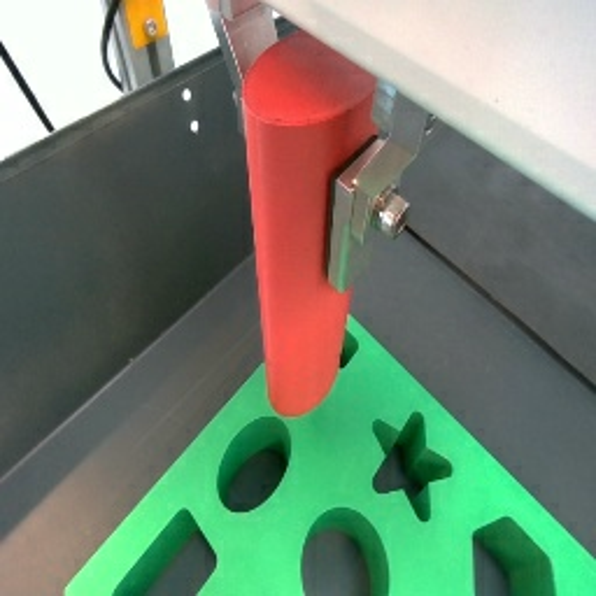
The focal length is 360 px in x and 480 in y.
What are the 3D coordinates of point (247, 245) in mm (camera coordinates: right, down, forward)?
(-45, -41, 382)

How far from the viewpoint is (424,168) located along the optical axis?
1.308ft

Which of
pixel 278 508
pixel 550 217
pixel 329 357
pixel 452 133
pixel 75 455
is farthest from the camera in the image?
pixel 452 133

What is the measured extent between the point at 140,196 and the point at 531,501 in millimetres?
323

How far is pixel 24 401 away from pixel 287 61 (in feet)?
0.894

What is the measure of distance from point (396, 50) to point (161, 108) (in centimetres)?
24.4

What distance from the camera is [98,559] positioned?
0.209m

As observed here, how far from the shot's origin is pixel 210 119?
1.008 ft

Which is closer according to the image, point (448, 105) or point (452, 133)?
point (448, 105)

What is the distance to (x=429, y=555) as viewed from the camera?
0.716 ft

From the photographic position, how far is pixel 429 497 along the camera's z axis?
0.769 ft

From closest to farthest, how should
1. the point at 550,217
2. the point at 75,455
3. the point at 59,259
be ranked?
the point at 59,259
the point at 75,455
the point at 550,217

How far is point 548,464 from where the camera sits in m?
0.299

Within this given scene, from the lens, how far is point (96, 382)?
303mm

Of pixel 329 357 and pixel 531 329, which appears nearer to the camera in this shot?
pixel 329 357

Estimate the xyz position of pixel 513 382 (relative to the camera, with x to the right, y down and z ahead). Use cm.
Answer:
(20.5, 5.9, 33.2)

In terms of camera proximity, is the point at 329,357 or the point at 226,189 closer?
the point at 329,357

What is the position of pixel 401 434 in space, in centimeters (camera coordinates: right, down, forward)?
(8.4, 7.7, 27.4)

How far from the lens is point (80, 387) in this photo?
0.294 m

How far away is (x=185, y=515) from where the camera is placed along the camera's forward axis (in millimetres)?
233

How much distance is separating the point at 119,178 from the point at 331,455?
0.215 m

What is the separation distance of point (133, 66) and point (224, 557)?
0.955ft

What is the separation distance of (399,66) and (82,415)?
1.028 ft
